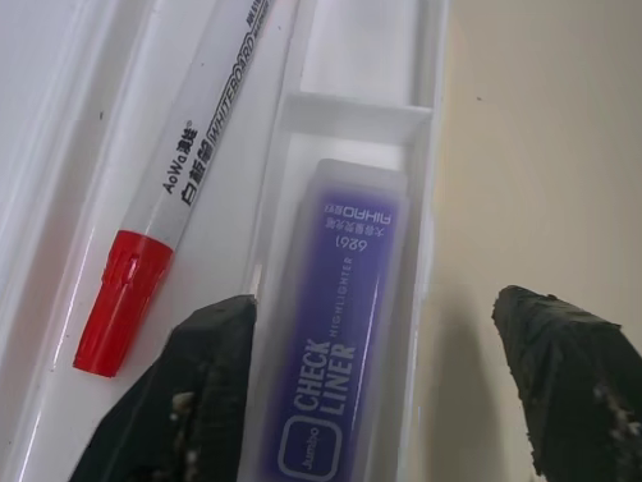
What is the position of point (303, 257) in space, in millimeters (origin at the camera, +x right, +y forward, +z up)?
(-4, 121, -4)

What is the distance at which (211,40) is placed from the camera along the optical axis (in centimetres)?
15.3

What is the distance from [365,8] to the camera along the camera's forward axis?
173mm

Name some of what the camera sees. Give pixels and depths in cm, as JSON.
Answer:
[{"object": "purple marker", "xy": [340, 339], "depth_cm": 11.1}]

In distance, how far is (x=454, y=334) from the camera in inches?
5.12

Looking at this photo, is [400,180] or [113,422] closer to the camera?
[113,422]

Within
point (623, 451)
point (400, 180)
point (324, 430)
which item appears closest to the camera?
point (623, 451)

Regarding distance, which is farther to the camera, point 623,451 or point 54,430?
point 54,430

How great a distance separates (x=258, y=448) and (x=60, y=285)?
2.89 inches

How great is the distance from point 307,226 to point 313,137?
41mm

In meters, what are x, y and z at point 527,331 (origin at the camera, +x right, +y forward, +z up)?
(0.036, 0.088, -0.016)

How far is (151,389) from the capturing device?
2.74 inches

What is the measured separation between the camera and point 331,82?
0.532ft

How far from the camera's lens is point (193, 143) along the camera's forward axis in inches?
5.61

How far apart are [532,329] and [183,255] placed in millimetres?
92

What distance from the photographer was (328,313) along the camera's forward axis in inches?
4.48

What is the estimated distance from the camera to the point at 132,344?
0.13m

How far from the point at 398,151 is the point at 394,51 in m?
0.04
